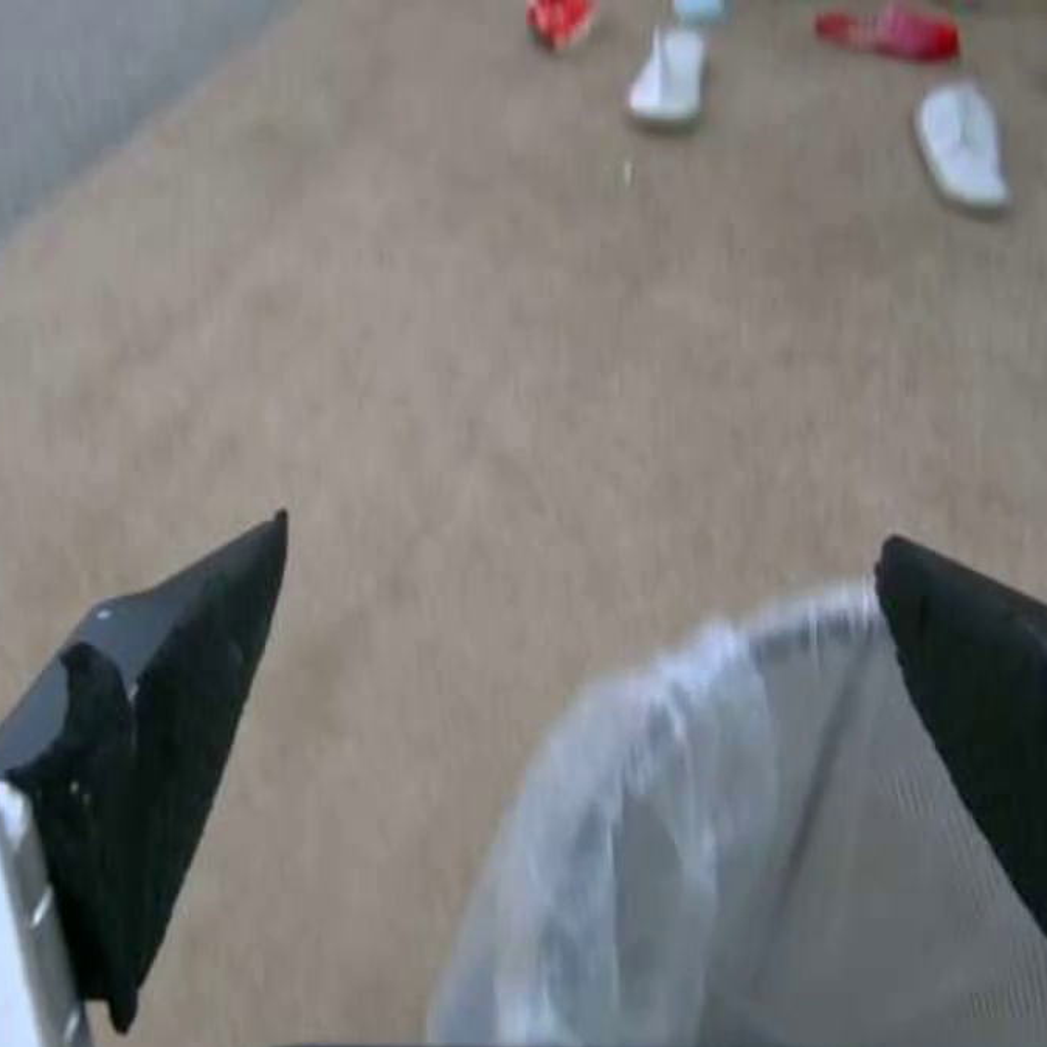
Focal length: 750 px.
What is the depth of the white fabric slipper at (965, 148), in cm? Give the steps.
Physical size ~ 9.3 cm
Edge pixels: (924, 157), (997, 142)
Size in pixels = sqrt((997 - 924)**2 + (157 - 142)**2) = 75 px
Depth = focal length * physical size / size in pixels = 750 * 9.3 / 75 = 93.0 cm
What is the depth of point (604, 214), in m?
0.923
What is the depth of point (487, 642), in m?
0.573
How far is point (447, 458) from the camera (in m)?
0.686
